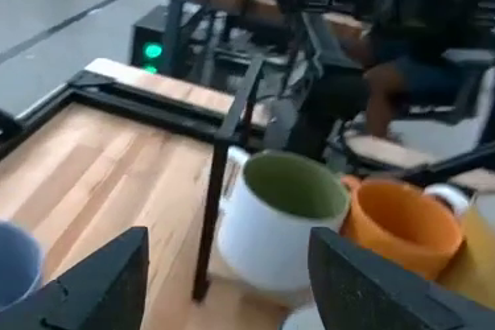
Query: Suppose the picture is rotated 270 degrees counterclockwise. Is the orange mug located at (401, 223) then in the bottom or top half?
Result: Bottom
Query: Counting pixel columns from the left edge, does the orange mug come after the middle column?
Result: Yes
